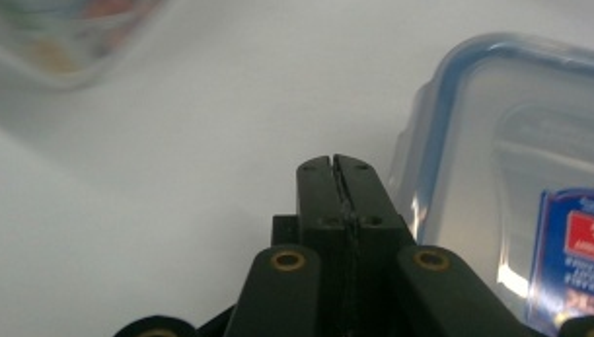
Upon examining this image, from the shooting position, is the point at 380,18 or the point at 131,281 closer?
the point at 131,281

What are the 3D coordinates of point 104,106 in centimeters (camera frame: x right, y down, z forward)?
(-7.8, -2.5, 17.1)

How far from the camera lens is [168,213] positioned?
153 mm

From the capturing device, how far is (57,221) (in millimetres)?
154

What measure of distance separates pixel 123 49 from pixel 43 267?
0.305 ft

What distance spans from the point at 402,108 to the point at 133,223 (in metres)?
0.109

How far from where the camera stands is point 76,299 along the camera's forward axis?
5.68 inches

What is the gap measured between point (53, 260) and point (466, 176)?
0.148 metres

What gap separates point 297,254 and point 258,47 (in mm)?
123

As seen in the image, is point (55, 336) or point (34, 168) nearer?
point (55, 336)

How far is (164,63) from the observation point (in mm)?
177

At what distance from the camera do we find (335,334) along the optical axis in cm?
7.7

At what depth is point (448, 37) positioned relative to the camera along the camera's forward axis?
175 mm

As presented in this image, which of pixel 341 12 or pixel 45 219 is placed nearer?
pixel 45 219

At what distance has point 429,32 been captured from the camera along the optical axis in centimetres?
17.6

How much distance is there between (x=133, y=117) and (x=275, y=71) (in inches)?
2.36

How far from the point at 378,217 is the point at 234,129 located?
94 mm

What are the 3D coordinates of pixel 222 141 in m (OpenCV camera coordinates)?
(-0.028, -0.010, 0.163)

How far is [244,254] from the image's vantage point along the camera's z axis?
0.482 ft

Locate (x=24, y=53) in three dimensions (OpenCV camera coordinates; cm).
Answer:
(-11.9, -5.0, 18.2)

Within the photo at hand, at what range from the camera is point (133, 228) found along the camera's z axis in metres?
0.152
